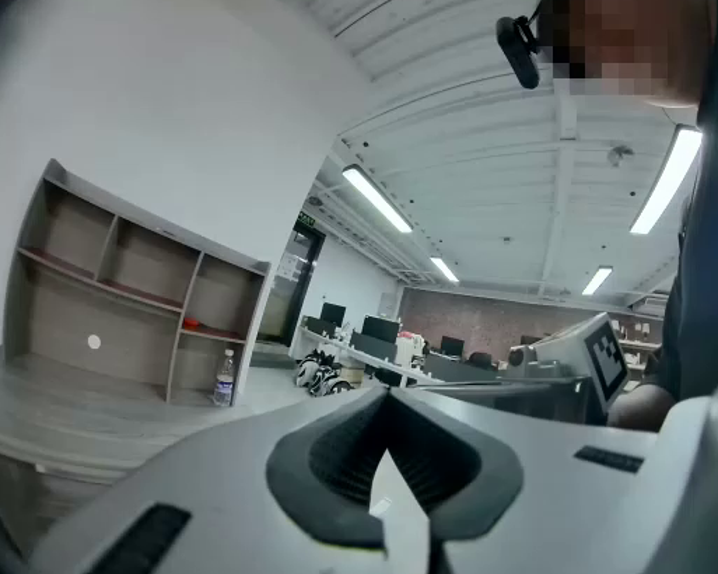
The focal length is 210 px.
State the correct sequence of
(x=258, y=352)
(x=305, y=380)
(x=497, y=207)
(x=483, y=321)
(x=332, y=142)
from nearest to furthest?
1. (x=332, y=142)
2. (x=497, y=207)
3. (x=305, y=380)
4. (x=258, y=352)
5. (x=483, y=321)

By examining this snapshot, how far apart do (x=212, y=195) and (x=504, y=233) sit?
11.037ft

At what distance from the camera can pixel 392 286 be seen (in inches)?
209.04

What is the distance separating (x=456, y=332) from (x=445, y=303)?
2.590 ft

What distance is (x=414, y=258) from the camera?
4.536 meters

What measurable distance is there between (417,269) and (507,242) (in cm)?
217.4

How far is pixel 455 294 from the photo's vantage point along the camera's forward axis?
489.9 centimetres

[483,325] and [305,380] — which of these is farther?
[483,325]

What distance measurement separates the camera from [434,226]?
3.203m

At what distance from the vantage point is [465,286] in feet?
15.513

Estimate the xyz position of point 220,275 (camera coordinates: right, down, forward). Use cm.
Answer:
(-57.4, -5.0, 81.0)

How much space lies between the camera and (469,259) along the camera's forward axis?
3.848m

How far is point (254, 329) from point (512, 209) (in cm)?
290.7

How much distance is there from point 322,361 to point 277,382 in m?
0.874

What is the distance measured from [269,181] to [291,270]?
127.48 inches

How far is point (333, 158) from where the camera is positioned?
2119 mm

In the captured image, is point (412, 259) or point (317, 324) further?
point (412, 259)

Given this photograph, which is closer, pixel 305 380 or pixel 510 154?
pixel 510 154

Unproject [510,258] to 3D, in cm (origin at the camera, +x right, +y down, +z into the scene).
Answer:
(270.3, -53.4, 321.8)

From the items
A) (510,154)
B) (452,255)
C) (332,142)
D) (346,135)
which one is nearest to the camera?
(332,142)

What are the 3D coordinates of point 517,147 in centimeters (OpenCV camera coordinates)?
(135.8, -125.7, 136.1)

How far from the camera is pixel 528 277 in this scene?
11.730ft

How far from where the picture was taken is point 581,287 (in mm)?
2900
